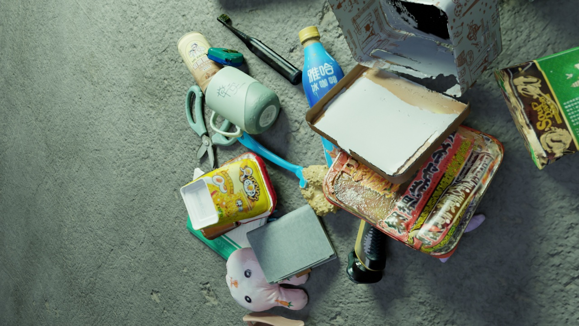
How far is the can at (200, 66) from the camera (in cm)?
77.1
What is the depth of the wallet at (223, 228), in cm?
81.1
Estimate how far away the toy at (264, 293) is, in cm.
75.7
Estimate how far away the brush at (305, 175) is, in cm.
70.1
